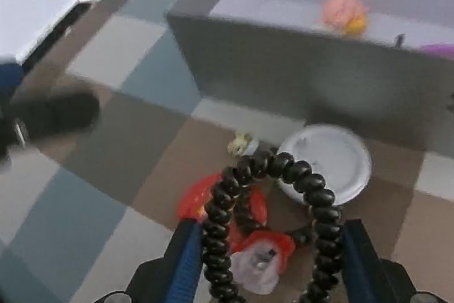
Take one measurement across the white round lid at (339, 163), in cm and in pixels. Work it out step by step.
Actual size ~ 4.0 cm
Opposite edges: (302, 128), (365, 187)
Size in the image = sqrt((365 - 302)**2 + (187 - 128)**2) = 86 px
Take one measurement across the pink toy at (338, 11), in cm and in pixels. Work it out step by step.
Actual size ~ 3.0 cm
Opposite edges: (323, 3), (367, 27)
Size in the image = sqrt((367 - 323)**2 + (27 - 3)**2) = 50 px
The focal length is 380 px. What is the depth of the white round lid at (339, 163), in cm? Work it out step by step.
Distance from the camera = focal length * actual size / size in the image = 380 * 4.0 / 86 = 17.7 cm
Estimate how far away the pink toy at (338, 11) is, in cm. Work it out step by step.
Distance from the camera = focal length * actual size / size in the image = 380 * 3.0 / 50 = 22.8 cm
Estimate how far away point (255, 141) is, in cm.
18.7
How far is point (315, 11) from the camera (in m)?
0.242
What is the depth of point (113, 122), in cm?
22.0
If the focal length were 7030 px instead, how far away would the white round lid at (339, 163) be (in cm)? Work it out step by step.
Distance from the camera = focal length * actual size / size in the image = 7030 * 4.0 / 86 = 327.0 cm
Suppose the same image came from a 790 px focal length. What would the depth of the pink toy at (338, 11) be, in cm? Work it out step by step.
Distance from the camera = focal length * actual size / size in the image = 790 * 3.0 / 50 = 47.4 cm
